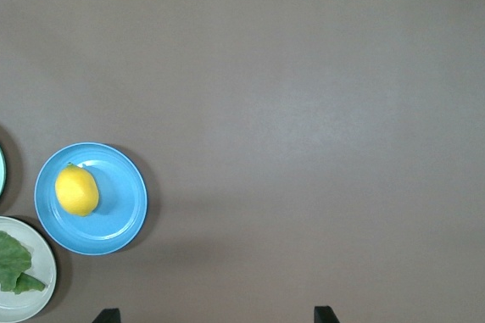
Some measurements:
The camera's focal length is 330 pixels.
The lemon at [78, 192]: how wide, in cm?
7.8 cm
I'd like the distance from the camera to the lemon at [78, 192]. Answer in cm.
52.9 cm
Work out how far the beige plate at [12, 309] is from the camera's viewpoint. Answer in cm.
59.7 cm
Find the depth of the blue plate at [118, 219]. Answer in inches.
22.9 in
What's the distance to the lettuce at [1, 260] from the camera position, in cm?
58.9 cm
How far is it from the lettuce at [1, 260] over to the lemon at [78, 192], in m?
0.220 m
